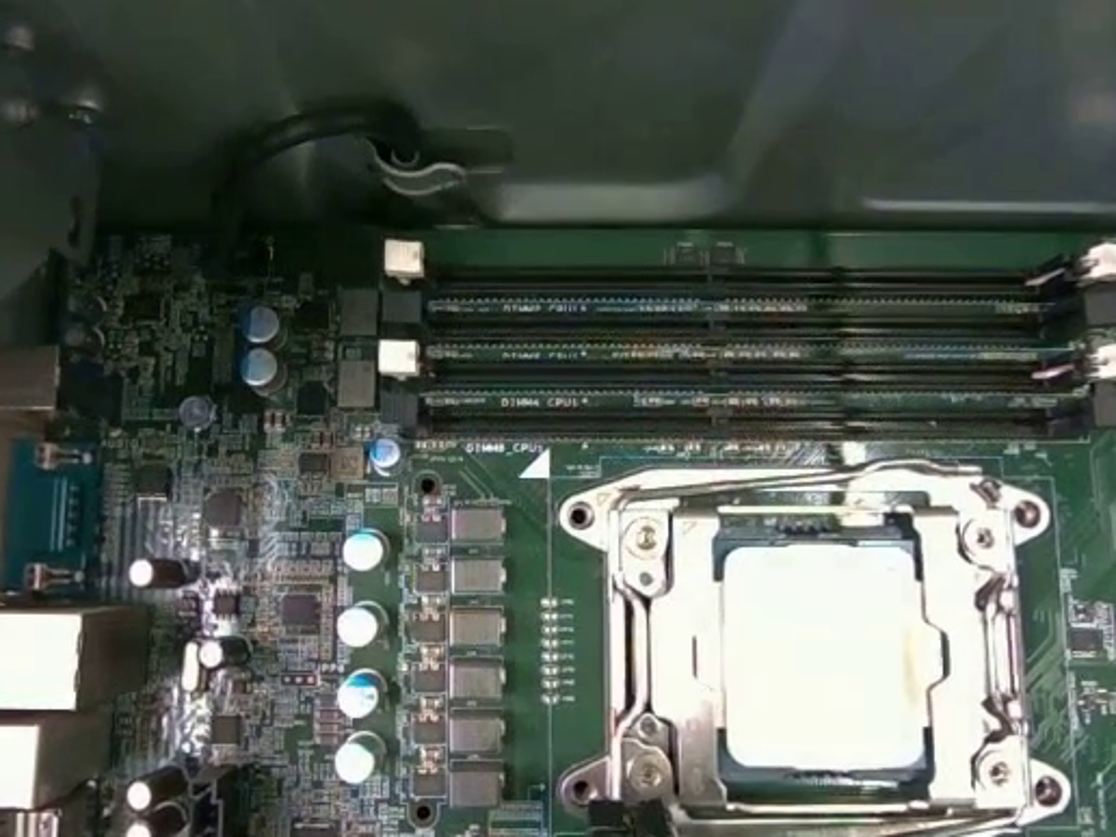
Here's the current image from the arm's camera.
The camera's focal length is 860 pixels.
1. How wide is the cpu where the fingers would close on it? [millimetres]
44 millimeters
